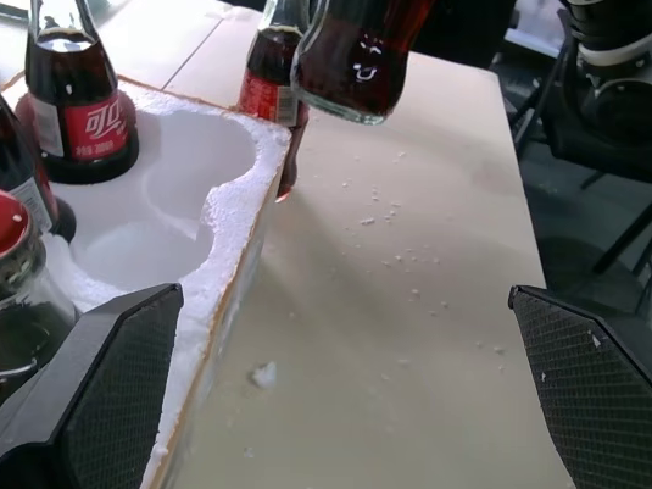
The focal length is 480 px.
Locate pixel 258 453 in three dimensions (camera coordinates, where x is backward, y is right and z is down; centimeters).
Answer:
(-25.1, -3.6, 11.2)

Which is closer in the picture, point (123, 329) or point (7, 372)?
point (123, 329)

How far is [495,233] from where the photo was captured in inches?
17.18

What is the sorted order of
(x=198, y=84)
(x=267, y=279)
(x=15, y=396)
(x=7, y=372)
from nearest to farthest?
(x=15, y=396) < (x=7, y=372) < (x=267, y=279) < (x=198, y=84)

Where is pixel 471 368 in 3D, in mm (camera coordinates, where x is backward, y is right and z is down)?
(-322, 97, 83)

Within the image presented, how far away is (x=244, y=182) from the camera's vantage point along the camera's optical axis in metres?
0.262

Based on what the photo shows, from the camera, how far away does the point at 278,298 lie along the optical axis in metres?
0.328

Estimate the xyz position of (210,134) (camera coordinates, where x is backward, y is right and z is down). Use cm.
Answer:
(-29.7, -7.2, -6.8)

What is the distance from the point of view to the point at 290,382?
0.934 feet

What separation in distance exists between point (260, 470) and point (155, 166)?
187 millimetres

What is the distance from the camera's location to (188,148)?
0.973ft

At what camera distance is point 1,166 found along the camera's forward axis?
198 mm

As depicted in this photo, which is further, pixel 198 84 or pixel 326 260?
pixel 198 84

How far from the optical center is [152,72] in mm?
499

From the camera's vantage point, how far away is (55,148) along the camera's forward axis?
0.856ft

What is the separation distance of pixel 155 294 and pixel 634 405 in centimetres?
7.9

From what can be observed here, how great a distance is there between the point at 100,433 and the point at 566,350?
0.246 feet

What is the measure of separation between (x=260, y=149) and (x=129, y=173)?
3.17 inches

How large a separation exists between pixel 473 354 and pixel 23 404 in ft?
1.022

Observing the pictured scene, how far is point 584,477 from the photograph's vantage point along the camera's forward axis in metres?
0.076

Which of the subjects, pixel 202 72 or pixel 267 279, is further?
pixel 202 72

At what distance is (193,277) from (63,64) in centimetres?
13.5

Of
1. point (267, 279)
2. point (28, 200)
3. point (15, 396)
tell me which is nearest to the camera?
point (15, 396)
